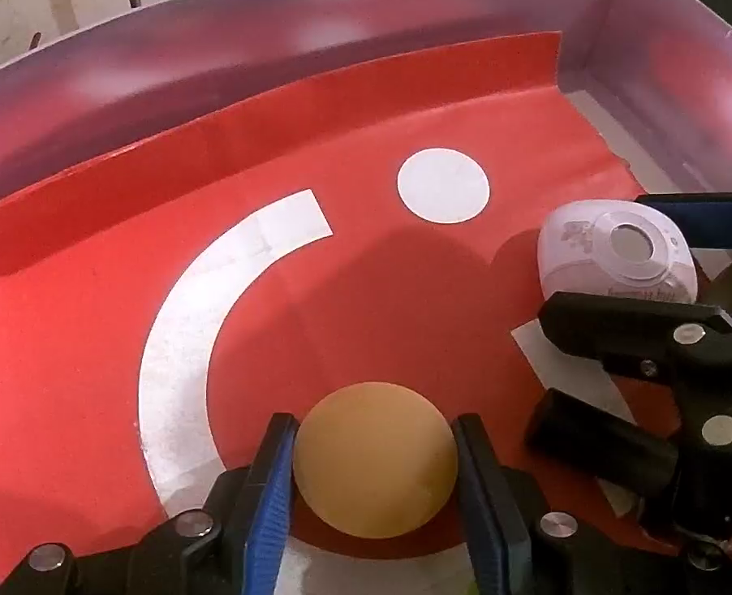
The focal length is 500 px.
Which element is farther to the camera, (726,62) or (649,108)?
(649,108)

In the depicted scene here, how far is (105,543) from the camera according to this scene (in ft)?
0.355

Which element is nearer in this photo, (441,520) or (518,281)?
(441,520)

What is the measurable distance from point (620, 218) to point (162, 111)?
0.474ft

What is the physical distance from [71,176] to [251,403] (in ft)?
0.292

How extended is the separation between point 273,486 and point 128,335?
2.93 inches

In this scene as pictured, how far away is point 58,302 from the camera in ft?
0.458

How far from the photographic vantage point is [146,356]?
13.4 cm

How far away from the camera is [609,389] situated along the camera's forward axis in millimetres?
135

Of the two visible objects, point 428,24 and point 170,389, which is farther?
point 428,24

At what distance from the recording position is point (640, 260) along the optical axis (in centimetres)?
12.8

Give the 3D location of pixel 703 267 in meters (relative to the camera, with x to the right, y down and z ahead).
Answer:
(0.128, -0.012, 0.159)

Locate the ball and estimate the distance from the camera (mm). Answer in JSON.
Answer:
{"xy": [375, 463], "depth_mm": 101}

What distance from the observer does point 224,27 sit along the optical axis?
12.9cm

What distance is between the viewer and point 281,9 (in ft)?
0.435

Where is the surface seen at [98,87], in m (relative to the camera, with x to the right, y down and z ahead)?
(-0.079, -0.062, 0.123)

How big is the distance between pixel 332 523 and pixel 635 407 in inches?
3.76

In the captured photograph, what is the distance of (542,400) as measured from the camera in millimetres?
122
